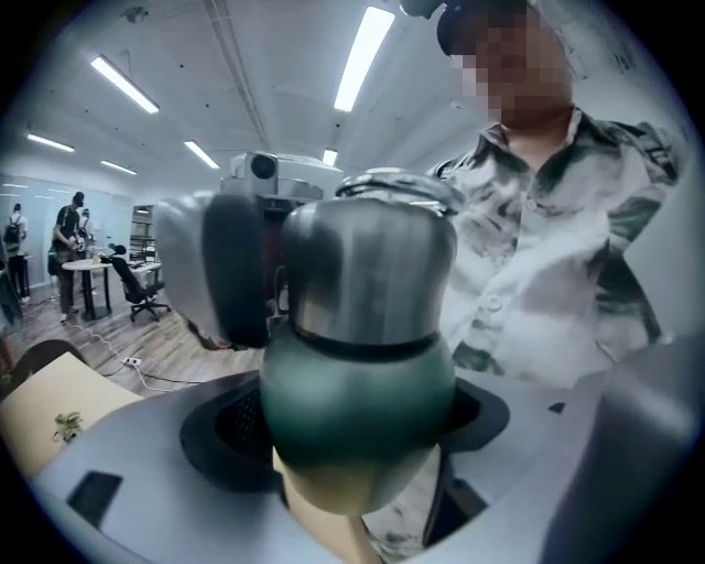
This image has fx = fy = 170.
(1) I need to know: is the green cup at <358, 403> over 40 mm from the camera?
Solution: Yep.
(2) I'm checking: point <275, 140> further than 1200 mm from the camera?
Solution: Yep.
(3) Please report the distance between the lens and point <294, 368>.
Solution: Approximately 77 mm.
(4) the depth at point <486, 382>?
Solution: Approximately 77 mm.
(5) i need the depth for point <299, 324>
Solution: Approximately 86 mm.
